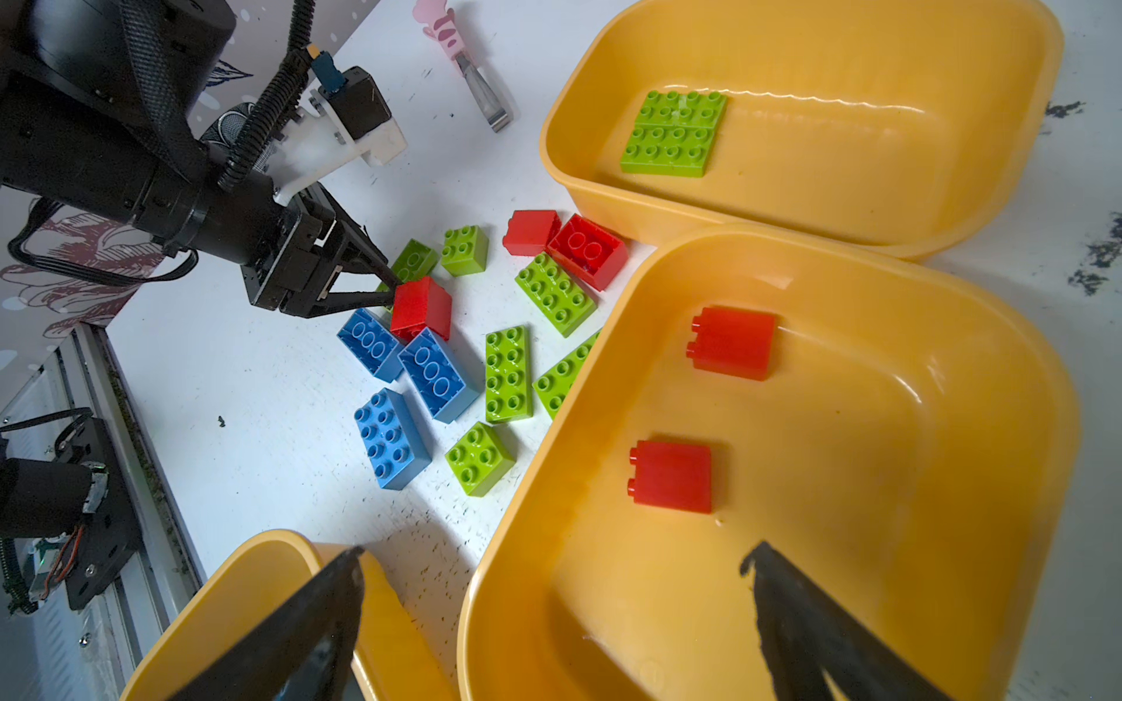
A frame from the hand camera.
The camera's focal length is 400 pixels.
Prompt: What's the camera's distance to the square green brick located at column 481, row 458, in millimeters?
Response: 249

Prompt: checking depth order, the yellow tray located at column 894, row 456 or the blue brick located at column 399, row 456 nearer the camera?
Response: yellow tray

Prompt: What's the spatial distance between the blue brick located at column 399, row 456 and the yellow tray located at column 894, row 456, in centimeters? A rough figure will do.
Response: 29

